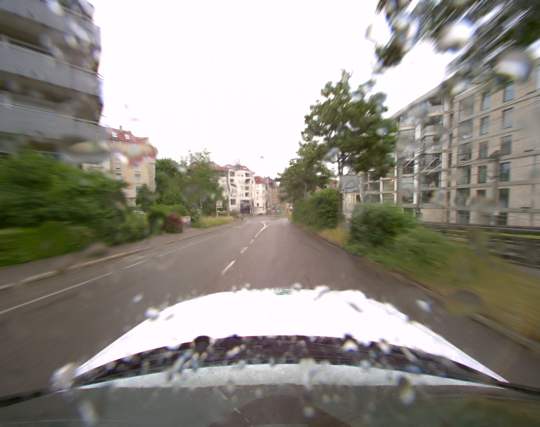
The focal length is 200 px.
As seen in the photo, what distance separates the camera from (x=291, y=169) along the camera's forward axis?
22.9 meters

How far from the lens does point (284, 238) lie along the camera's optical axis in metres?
13.1

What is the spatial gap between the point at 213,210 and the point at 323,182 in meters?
23.7

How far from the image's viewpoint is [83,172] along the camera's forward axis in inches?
403

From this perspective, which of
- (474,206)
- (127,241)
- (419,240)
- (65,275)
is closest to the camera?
(419,240)

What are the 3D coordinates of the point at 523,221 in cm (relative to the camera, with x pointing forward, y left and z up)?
(2108, -2609, -96)

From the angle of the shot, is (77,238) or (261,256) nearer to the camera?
(261,256)

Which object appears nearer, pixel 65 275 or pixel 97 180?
pixel 65 275

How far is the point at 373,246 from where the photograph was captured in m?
6.90

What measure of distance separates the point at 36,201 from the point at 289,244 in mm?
9892

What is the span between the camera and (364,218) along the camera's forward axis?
6881 millimetres

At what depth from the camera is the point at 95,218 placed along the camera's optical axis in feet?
30.1

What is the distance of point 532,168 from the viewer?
2040 centimetres

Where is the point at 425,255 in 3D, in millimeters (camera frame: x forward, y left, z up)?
(4522, -3401, -947)

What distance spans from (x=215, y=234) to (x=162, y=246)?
6.27 m

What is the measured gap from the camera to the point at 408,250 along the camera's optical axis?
16.2 feet

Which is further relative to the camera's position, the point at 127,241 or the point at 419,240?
the point at 127,241

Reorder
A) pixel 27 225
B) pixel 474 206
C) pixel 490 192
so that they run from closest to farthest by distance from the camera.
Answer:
1. pixel 27 225
2. pixel 490 192
3. pixel 474 206

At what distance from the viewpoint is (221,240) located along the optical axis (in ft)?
42.7

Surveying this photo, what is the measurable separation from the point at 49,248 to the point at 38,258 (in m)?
0.44

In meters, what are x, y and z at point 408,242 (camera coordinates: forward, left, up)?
(5.01, -3.35, -0.75)

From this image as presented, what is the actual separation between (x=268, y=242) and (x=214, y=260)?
5.10 meters

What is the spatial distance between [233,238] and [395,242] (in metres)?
10.5
